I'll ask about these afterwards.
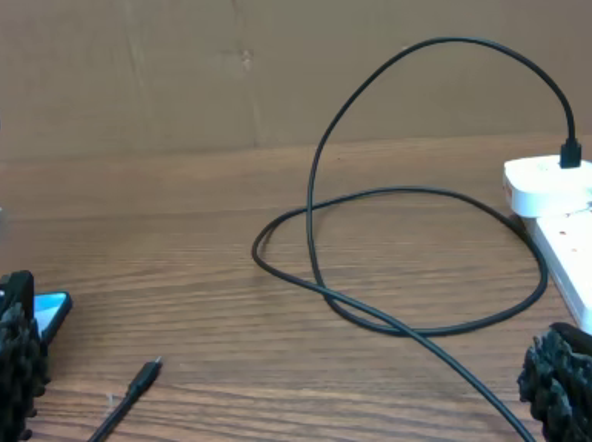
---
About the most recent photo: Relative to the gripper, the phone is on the left.
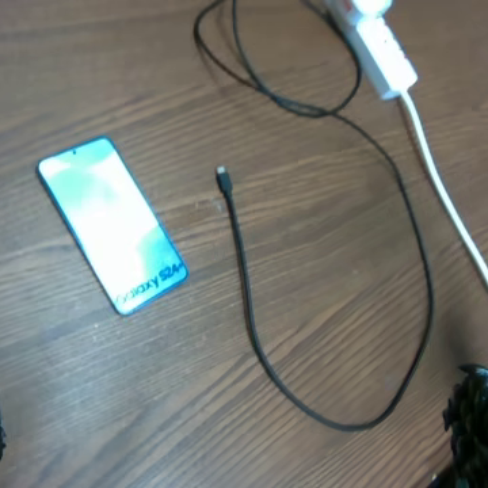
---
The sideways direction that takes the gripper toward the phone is left.
